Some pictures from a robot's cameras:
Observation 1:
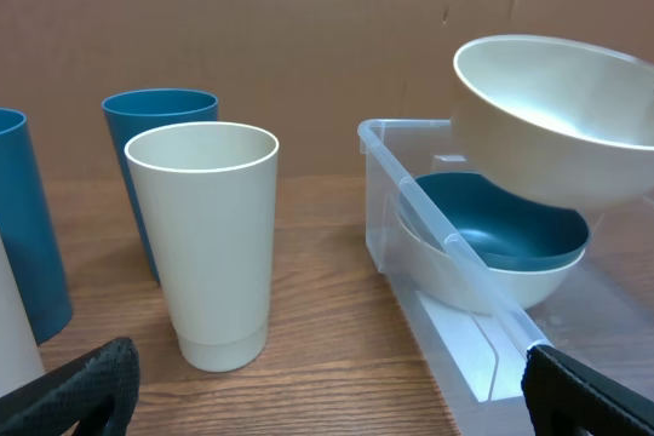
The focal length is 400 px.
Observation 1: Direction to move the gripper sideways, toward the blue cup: left.
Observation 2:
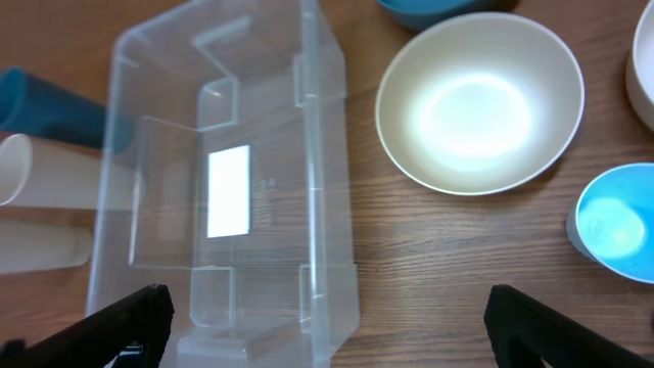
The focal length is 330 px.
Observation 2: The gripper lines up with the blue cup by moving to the right.
